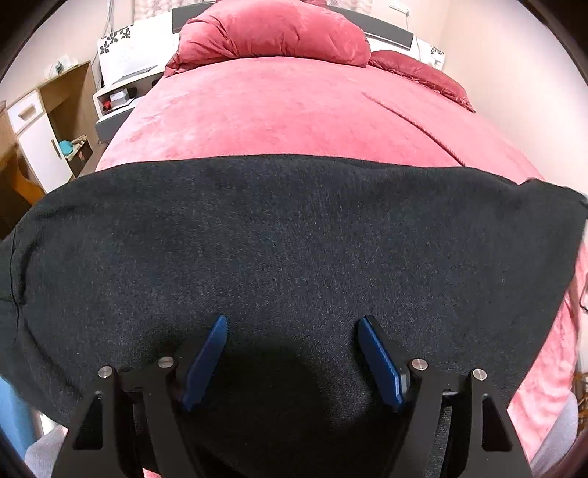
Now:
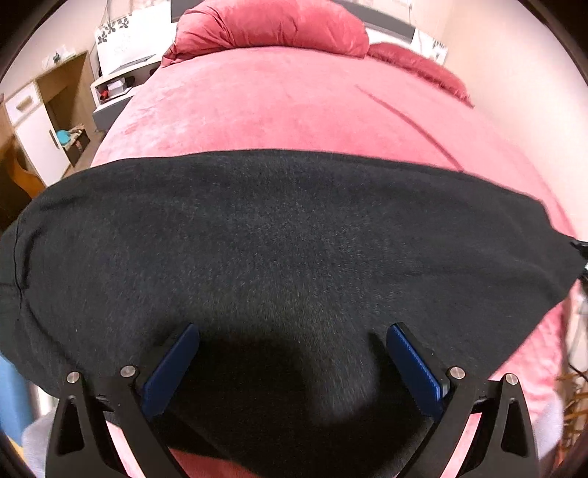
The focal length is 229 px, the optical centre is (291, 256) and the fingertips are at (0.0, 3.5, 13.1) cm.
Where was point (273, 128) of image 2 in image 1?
[286, 135]
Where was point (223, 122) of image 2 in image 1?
[234, 129]
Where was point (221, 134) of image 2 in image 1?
[233, 141]
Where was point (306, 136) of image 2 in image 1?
[322, 143]
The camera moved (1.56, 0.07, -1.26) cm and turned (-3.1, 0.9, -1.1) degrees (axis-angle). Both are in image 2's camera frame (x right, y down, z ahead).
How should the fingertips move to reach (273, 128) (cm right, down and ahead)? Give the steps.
In image 1: (286, 135)
Lens distortion: too large to triangulate
Estimated depth ≈ 24.1 cm
Right of the camera ≈ -2.2 cm
Down from the camera ≈ -15.2 cm
Offset = (right, down, depth) - fingertips = (-2.2, -15.2, 24.1) - (0.0, 3.5, 13.1) = (-2.2, -18.7, 11.0) cm
If I closed now, would that point be between the fingertips? no
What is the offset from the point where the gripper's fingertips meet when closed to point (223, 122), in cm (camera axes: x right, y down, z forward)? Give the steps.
In image 1: (234, 129)
Lens distortion: too large to triangulate
Estimated depth ≈ 24.6 cm
Right of the camera ≈ -8.7 cm
Down from the camera ≈ -17.0 cm
Offset = (right, down, depth) - fingertips = (-8.7, -17.0, 24.6) - (0.0, 3.5, 13.1) = (-8.7, -20.5, 11.5) cm
If I closed now, would that point be between the fingertips? no
